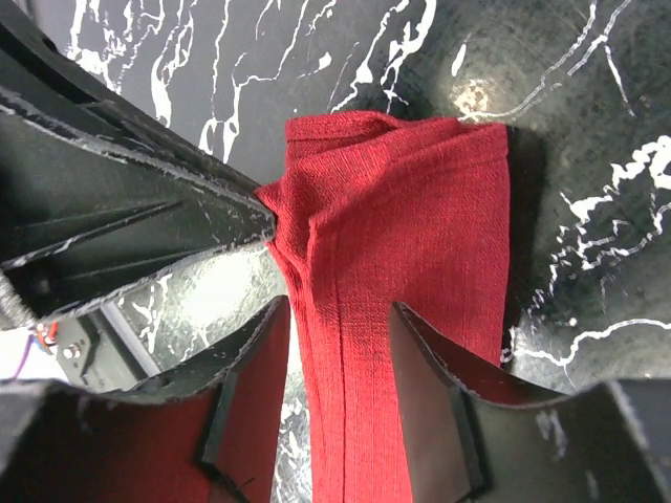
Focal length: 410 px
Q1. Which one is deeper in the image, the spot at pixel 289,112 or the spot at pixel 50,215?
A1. the spot at pixel 289,112

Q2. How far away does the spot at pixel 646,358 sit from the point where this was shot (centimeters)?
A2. 13.4cm

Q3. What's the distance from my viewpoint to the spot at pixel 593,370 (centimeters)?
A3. 14.4cm

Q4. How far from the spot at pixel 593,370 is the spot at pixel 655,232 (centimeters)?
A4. 5.2cm

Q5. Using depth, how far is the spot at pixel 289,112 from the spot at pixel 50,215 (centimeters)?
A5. 11.4cm

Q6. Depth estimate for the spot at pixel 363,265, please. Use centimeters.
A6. 14.3cm

